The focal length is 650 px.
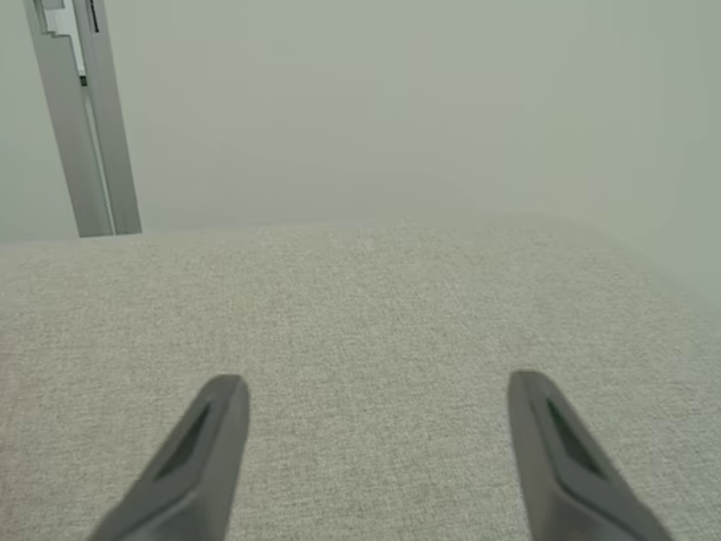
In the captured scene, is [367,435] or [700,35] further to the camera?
[700,35]

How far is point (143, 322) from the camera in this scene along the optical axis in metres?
0.355

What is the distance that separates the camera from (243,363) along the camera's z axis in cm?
32.5

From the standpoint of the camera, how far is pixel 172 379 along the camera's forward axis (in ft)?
1.018

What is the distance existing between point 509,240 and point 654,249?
0.523 metres

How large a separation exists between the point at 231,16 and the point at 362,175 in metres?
0.218

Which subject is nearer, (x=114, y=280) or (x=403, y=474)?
(x=403, y=474)

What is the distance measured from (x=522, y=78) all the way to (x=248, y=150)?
1.043 feet

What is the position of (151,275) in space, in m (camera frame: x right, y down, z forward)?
(-0.130, 0.003, 0.404)

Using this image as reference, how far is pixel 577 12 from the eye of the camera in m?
0.738

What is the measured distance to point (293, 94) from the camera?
0.714 m

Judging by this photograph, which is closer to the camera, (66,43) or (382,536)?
(382,536)

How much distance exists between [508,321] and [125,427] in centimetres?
21.6

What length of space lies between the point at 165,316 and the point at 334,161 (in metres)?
0.430

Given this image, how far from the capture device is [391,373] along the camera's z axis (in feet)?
1.071

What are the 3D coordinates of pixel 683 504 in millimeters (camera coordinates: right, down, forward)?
(133, 97, 261)

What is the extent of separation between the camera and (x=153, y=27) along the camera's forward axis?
65.8cm

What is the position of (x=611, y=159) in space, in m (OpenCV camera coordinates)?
(0.312, -0.136, 0.832)

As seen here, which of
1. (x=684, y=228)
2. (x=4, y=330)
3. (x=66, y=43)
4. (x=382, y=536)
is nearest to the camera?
(x=382, y=536)

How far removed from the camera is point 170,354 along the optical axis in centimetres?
32.8

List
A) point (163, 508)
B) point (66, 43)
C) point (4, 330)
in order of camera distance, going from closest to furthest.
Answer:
point (163, 508), point (4, 330), point (66, 43)

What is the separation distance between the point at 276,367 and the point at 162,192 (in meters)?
0.467

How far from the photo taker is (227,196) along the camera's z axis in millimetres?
753
